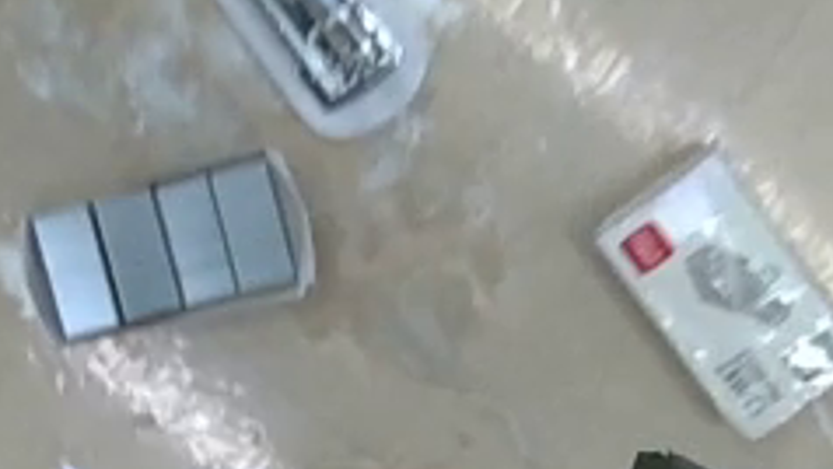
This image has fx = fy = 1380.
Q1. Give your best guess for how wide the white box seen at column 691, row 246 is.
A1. The white box seen at column 691, row 246 is roughly 1.2 in across.

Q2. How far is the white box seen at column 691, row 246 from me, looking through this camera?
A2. The white box seen at column 691, row 246 appears at a camera distance of 11.0 in.

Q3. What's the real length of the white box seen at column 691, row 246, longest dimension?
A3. The length of the white box seen at column 691, row 246 is about 2.1 in.

